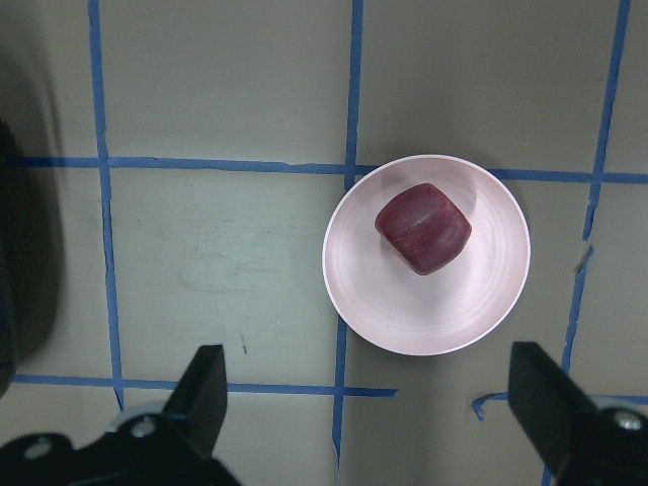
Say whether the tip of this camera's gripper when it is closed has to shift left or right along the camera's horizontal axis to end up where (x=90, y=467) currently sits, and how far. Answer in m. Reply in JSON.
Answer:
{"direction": "left", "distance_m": 0.060}

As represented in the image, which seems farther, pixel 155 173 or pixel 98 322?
pixel 98 322

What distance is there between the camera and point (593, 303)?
48.8cm

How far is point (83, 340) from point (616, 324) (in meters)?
0.560

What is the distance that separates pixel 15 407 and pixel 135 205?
0.894ft

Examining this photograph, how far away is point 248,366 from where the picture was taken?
50.6 cm

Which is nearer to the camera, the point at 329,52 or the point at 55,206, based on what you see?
the point at 329,52

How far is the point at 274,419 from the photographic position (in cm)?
52.1

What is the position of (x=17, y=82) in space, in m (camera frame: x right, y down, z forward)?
(-0.294, -0.149, 0.441)

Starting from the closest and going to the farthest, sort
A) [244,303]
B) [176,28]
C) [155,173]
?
[176,28], [155,173], [244,303]

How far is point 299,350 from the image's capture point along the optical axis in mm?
502

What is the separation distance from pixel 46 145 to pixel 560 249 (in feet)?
1.688

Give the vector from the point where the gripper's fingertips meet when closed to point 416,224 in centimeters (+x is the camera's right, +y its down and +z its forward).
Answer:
(5.9, -5.3, 23.9)

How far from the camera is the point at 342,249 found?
46.5cm

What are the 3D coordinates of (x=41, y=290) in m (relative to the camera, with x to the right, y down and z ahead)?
(-0.300, 0.050, 0.487)

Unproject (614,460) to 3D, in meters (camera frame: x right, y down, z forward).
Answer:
(0.051, 0.039, 0.085)

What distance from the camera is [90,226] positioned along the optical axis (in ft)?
1.549

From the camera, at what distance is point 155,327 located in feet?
1.629

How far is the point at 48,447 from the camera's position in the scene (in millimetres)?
93

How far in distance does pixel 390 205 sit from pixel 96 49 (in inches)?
12.01

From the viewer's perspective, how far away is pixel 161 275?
0.484 metres

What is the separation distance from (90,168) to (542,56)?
43.9 centimetres

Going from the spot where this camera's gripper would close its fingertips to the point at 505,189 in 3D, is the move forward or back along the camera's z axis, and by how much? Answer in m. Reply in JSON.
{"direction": "forward", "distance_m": 0.273}

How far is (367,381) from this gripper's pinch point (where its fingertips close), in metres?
0.369

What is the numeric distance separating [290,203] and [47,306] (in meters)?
0.277

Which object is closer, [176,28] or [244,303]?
[176,28]

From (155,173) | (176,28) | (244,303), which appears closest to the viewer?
(176,28)
